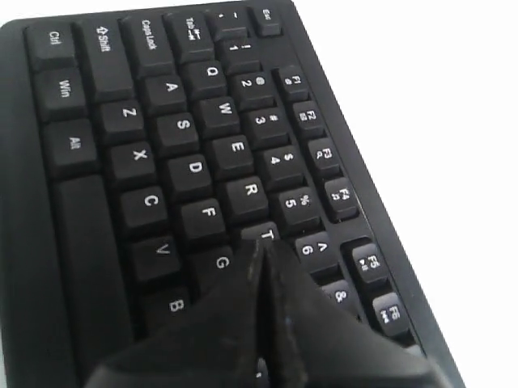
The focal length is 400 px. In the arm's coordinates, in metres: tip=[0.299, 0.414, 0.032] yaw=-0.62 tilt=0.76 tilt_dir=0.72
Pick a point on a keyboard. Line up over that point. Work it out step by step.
Keyboard: at (171, 135)
Where the gripper would land: (248, 296)
Gap right in the picture ≈ -0.032 m
Gap up in the picture ≈ 0.060 m
Picture right, in the arm's axes = (cos(yaw), sin(yaw)) = (cos(-0.62), sin(-0.62)) = (0.814, -0.581)
Picture up, in the arm's axes = (-sin(yaw), cos(yaw)) = (0.581, 0.814)
Move = gap right * picture right + gap up * picture up = -0.032 * (0.814, -0.581) + 0.060 * (0.581, 0.814) = (0.009, 0.067) m
Target = tip + move = (0.299, 0.414) + (0.009, 0.067) = (0.308, 0.481) m
Length of the move = sqrt(0.009^2 + 0.067^2) = 0.068 m
Already lined up (within 0.02 m)? 0.068 >= 0.02, so no
